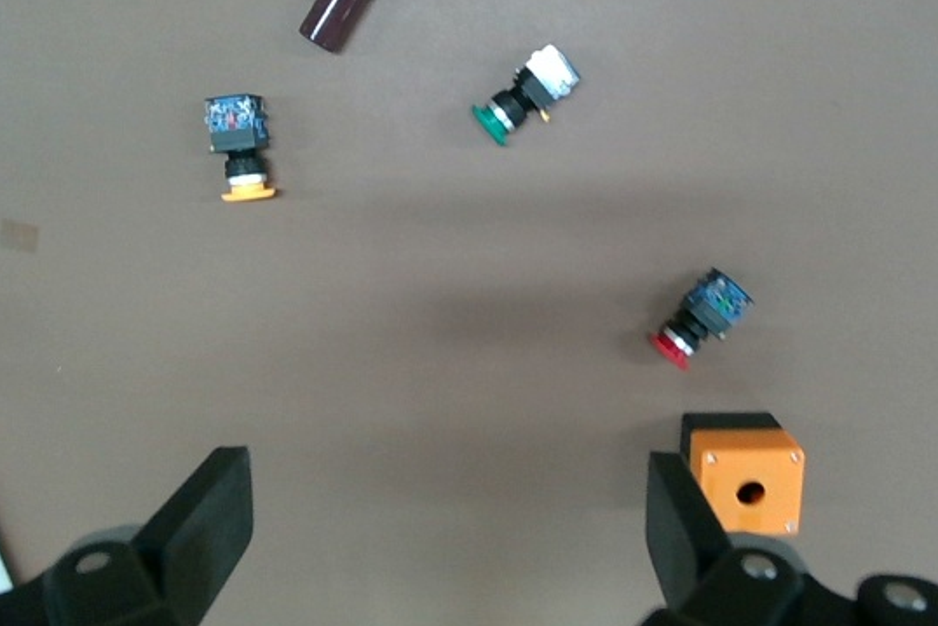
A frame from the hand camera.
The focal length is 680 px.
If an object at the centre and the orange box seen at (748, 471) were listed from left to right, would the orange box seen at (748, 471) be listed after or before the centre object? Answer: after
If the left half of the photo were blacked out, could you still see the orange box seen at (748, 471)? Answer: yes
